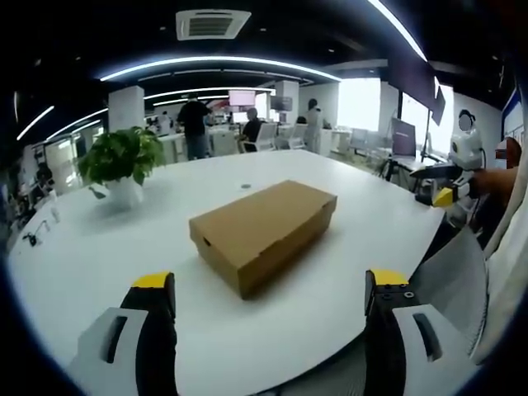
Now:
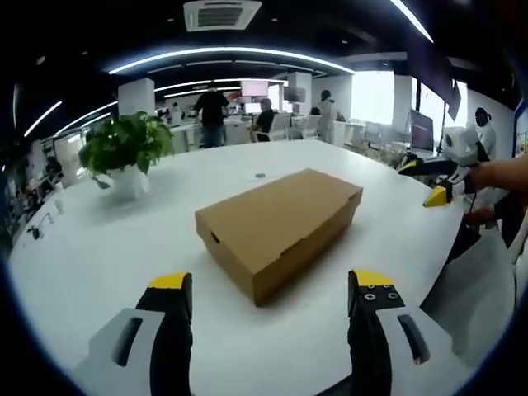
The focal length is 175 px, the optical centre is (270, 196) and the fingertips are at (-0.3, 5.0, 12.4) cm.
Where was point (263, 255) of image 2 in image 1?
[247, 255]
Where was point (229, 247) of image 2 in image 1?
[219, 249]
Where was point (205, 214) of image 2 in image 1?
[198, 222]
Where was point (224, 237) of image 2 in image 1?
[215, 241]
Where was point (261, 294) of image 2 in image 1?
[247, 289]
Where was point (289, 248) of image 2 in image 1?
[268, 248]
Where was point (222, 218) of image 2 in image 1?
[213, 225]
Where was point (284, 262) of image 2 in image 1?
[264, 261]
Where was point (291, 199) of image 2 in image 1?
[271, 208]
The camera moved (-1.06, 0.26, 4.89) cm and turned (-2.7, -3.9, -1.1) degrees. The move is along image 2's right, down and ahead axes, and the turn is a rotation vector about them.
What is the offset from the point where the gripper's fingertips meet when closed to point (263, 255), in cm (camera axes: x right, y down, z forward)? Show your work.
Match in image 1: (247, 255)
Lens distortion: too large to triangulate
Depth by eye ≈ 18.8 cm
Right of the camera ≈ -0.8 cm
Down from the camera ≈ 6.6 cm
Offset = (right, down, depth) − fingertips = (-0.8, 6.6, 18.8) − (-0.3, 5.0, 12.4) = (-0.5, 1.6, 6.4) cm
Between the fingers? no
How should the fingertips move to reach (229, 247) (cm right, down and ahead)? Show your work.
Match in image 1: (219, 249)
Lens distortion: too large to triangulate
Depth by eye ≈ 19.8 cm
Right of the camera ≈ -4.9 cm
Down from the camera ≈ 6.1 cm
Offset = (right, down, depth) − fingertips = (-4.9, 6.1, 19.8) − (-0.3, 5.0, 12.4) = (-4.6, 1.1, 7.4) cm
Between the fingers? no
